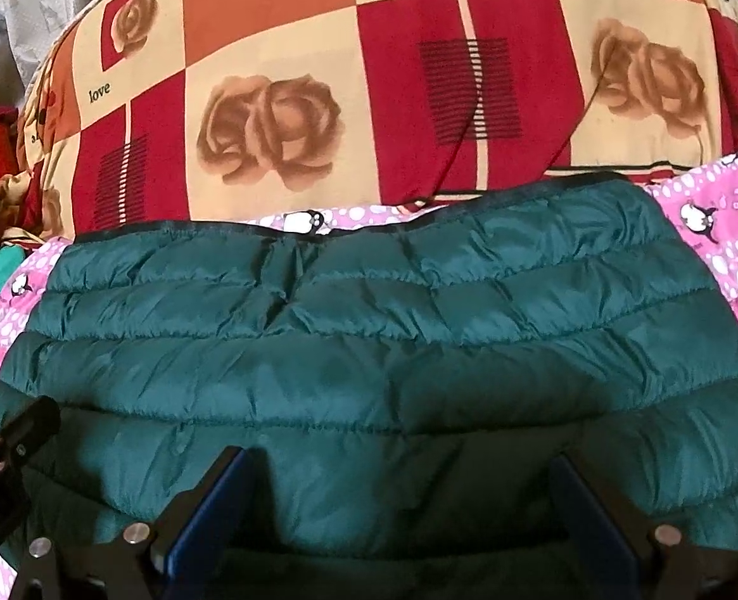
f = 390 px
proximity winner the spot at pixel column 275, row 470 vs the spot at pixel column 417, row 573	spot at pixel column 417, row 573
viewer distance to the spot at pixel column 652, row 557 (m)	0.050
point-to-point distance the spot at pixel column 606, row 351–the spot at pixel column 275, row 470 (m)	0.134
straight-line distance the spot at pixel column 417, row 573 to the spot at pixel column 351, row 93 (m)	0.462
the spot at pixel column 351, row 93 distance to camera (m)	0.417
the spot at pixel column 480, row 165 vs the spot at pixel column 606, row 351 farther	spot at pixel column 480, row 165
